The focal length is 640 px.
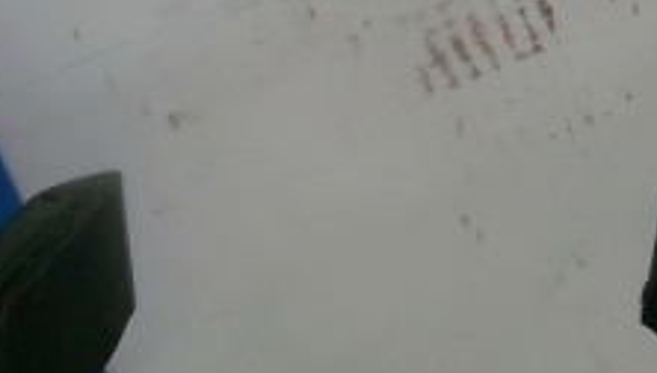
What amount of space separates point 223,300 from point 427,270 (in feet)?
0.32

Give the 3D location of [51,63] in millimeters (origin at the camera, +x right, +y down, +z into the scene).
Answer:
(-126, -56, 289)

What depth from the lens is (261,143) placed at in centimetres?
30.0

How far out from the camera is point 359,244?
308 mm

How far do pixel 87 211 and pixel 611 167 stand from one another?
282mm

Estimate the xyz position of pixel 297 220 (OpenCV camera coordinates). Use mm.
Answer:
(-15, 16, 305)

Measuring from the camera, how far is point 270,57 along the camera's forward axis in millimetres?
296

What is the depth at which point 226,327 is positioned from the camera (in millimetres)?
308

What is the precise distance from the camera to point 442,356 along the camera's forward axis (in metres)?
0.32

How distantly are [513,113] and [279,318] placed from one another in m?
0.15

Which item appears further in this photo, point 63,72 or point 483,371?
point 483,371

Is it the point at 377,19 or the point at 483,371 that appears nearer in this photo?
the point at 377,19

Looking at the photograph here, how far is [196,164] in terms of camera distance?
299 mm

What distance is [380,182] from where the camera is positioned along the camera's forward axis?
1.002 feet

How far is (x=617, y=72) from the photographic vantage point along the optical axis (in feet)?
1.01

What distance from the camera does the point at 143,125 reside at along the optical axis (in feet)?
0.97

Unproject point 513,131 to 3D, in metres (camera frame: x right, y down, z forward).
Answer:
(0.088, -0.026, 0.307)

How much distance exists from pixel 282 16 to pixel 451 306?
16.0cm

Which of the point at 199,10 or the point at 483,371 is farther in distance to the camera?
the point at 483,371

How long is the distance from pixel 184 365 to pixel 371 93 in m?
0.16

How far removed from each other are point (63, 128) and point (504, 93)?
8.13 inches
